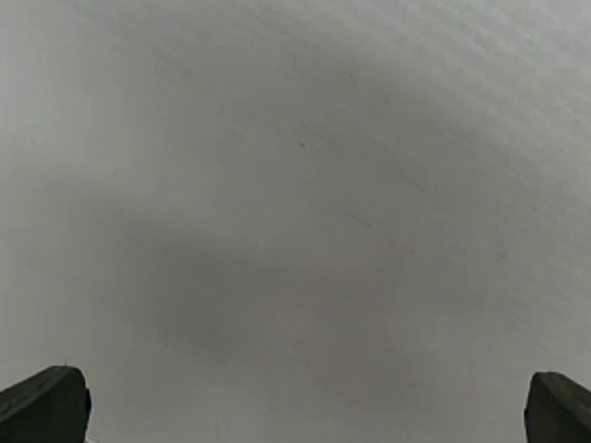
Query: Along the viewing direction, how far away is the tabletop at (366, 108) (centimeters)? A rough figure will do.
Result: 21 cm.
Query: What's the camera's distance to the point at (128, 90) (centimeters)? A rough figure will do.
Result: 22 cm.
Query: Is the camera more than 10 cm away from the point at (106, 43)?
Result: Yes.
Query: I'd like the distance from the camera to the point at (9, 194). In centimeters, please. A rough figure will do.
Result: 24 cm.
